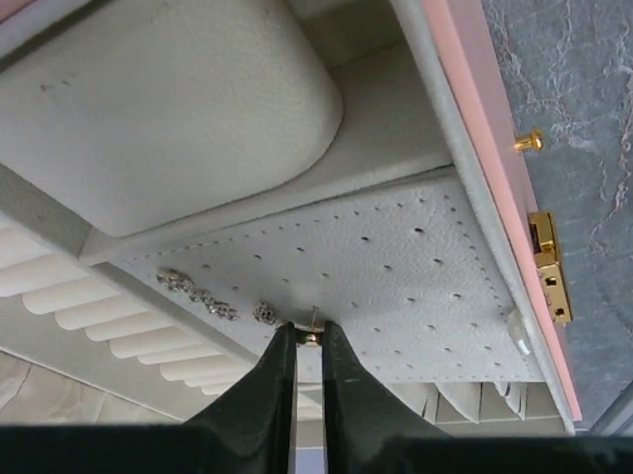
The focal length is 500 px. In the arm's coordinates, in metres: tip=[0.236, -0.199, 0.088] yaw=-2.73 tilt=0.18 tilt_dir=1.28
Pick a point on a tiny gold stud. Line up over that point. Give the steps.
Tiny gold stud: pixel (534, 141)
Spot straight below the gripper: (311, 324)
Error right in the image ≈ 0.062 m
Error up in the image ≈ 0.029 m
Image right, in the arm's axes = (cos(yaw), sin(yaw)) = (cos(-2.73), sin(-2.73)) = (-0.916, -0.400)
Image up, in the arm's axes = (-sin(yaw), cos(yaw)) = (0.400, -0.916)
Move = error right × image right + error up × image up = 0.062 × (-0.916, -0.400) + 0.029 × (0.400, -0.916) = (-0.045, -0.051) m
Goal = tip + move = (0.236, -0.199) + (-0.045, -0.051) = (0.191, -0.250) m
Length of the move = √((-0.045)² + (-0.051)²) = 0.068 m
Lined up to begin with (within 0.02 m)? 0.068 ≥ 0.02, so no
